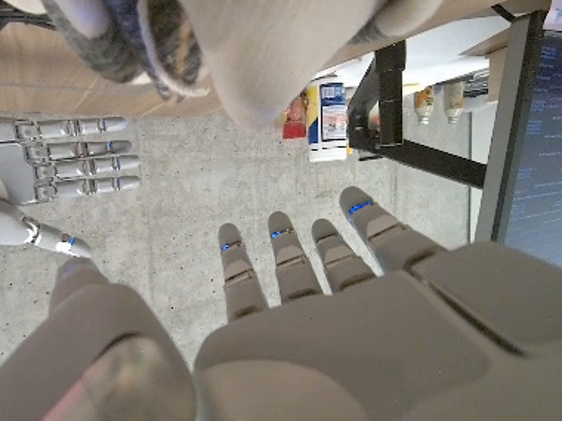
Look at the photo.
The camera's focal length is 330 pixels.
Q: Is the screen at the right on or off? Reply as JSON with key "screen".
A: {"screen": "on"}
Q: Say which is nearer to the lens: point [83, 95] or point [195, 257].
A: Point [83, 95], by the look of it.
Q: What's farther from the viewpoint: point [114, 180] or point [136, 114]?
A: I think point [136, 114].
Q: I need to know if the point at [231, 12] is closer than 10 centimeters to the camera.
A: Yes.
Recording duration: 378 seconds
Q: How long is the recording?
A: 378 seconds
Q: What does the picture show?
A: A close view of grey robot fingers with blue marks, with a silvery robotic hand at the left, a speckled grey surface, a white, blue and yellow container, and a dark screen at the right.
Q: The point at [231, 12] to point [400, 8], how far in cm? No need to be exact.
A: That's roughly 6 centimeters.
